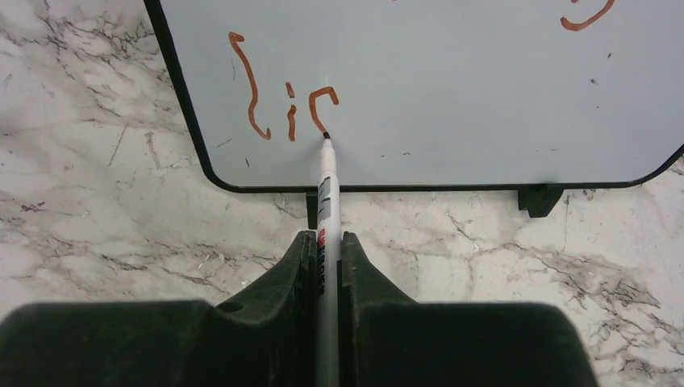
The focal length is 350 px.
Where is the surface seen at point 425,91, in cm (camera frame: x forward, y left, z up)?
(17.5, -4.1, 5.3)

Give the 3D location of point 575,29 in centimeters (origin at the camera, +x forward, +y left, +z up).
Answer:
(15.5, -10.4, 7.5)

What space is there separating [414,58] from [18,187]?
26.4 centimetres

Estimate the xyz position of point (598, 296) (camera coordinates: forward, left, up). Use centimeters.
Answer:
(26.5, -19.6, -7.7)

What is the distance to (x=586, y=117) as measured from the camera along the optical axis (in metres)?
0.194

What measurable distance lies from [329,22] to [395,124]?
6.5cm

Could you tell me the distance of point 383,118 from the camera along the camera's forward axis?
18.6 cm

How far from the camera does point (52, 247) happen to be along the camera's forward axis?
22.8 centimetres

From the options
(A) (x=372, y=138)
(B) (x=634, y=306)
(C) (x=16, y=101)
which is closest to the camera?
(A) (x=372, y=138)

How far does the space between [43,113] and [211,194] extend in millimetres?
125

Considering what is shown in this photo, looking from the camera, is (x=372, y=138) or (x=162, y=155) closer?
(x=372, y=138)

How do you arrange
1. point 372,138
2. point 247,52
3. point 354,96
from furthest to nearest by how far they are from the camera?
point 372,138
point 354,96
point 247,52

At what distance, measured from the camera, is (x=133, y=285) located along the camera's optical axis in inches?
9.14

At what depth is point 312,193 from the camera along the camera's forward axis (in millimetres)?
230

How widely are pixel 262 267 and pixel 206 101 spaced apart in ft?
0.389

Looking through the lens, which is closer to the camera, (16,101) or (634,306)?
(16,101)

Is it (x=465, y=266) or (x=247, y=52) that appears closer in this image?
(x=247, y=52)

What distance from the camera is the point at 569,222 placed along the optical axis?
0.873 ft

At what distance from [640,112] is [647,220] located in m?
0.127

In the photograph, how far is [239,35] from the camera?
0.149 m

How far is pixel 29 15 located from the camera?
236 millimetres

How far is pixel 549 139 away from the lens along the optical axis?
0.671 ft

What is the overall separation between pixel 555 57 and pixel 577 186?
113mm
